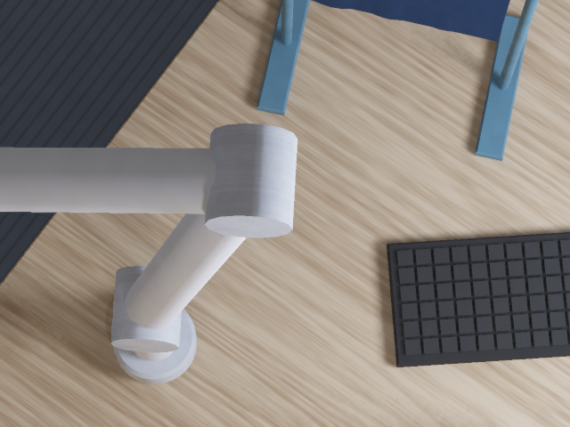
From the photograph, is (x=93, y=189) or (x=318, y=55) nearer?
(x=93, y=189)

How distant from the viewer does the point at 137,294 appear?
2017mm

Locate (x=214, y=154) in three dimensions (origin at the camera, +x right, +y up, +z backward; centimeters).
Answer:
(-5.3, 4.4, -163.8)

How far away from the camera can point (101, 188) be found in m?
1.654

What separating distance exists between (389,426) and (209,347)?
203 mm

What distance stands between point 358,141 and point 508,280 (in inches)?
8.60

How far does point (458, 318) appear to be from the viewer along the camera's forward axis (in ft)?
7.444

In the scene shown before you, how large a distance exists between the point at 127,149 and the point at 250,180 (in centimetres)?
10.9

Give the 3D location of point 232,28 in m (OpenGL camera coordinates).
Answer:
(-0.057, 0.200, -2.365)

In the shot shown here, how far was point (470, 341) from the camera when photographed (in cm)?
226.3

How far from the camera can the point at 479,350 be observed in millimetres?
2261

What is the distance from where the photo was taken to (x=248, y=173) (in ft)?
5.306

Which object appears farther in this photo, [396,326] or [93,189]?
[396,326]

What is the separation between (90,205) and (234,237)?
0.408 ft

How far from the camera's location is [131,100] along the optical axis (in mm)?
2985

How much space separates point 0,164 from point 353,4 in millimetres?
595

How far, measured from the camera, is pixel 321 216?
2313mm

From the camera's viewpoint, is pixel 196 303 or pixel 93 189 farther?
pixel 196 303

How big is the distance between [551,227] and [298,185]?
0.887 feet

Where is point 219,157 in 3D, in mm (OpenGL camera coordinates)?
(-49, 42, -1632)

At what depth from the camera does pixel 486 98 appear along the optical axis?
7.668 feet
